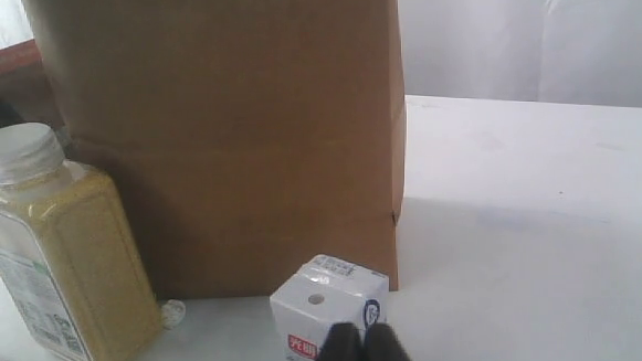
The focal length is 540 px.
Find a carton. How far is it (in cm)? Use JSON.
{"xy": [322, 311], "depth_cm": 26.4}
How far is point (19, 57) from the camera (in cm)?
41.2
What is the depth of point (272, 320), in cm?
40.0
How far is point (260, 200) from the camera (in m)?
0.364
